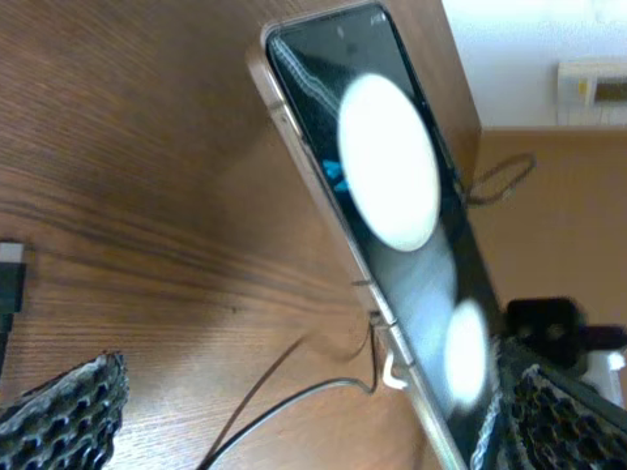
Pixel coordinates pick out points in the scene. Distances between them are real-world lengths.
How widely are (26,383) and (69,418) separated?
120mm

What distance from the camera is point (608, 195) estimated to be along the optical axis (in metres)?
0.748

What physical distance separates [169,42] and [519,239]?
0.760 metres

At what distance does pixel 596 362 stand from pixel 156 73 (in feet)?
0.910

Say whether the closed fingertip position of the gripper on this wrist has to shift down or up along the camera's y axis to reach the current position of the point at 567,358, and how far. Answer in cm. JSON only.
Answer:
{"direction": "down", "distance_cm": 3.8}

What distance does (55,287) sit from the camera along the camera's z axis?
0.580 feet

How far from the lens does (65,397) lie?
0.250 feet

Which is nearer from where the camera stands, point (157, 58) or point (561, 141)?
point (157, 58)

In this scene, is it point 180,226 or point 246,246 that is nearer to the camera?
point 180,226

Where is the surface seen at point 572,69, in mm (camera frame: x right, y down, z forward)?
(395, -251, 626)

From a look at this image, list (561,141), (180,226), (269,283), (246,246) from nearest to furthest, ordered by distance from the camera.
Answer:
1. (180,226)
2. (246,246)
3. (269,283)
4. (561,141)

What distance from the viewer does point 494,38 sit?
60.1cm

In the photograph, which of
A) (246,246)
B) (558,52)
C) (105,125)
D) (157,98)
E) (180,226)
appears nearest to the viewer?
(105,125)

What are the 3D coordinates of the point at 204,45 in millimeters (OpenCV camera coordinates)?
(-58, -101, 228)

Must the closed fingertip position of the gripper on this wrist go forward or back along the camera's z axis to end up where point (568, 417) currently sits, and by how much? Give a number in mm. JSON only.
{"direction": "back", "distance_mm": 17}

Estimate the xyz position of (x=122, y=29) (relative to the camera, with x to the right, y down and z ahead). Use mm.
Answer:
(-84, -90, 188)

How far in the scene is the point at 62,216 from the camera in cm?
17.6

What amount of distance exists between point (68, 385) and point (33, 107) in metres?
0.127

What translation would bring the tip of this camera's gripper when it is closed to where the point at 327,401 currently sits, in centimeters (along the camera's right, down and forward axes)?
(1.1, 12.6, 31.2)

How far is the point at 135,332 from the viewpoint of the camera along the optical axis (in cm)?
21.2

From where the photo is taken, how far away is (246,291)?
0.924 ft

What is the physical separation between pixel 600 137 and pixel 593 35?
0.295m

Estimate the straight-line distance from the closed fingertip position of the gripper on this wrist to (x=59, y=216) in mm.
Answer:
138

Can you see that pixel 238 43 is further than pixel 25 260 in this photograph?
Yes

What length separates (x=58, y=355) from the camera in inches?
7.12

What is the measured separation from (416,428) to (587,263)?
42.1 cm

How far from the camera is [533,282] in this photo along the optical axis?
2.523ft
